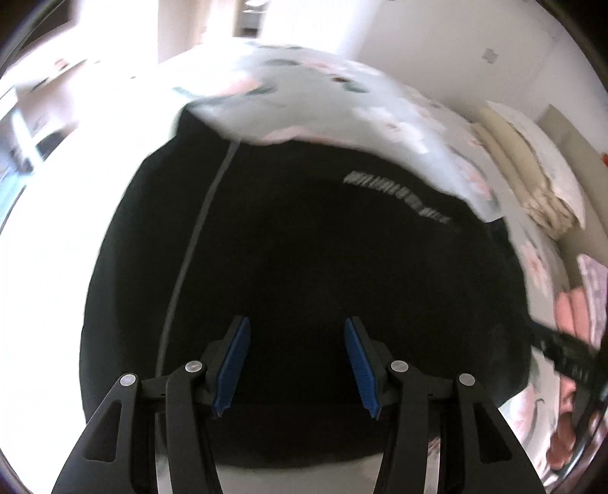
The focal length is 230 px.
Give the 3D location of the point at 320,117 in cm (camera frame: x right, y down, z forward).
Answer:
(3.4, -24.0, 34.2)

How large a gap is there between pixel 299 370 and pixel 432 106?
1013 mm

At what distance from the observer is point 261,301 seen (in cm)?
12.7

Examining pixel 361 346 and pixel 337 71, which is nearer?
pixel 361 346

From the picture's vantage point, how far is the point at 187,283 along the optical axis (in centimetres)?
12.8

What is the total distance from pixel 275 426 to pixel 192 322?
7.4cm

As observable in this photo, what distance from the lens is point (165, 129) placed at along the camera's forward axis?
0.251 m

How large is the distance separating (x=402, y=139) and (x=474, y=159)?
370mm

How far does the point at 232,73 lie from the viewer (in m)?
0.374

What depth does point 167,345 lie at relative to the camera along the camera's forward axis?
0.362 ft

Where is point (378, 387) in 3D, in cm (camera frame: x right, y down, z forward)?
(2.7, 4.3, 6.9)

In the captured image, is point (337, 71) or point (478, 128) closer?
point (337, 71)

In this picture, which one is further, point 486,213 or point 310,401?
point 486,213

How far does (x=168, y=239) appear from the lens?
0.449 feet

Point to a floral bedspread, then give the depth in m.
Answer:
(342, 98), 0.413 m

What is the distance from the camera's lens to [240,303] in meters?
0.125

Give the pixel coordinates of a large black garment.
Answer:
(304, 266)

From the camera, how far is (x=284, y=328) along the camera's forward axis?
0.400 ft

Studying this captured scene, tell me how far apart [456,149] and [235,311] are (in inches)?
27.21
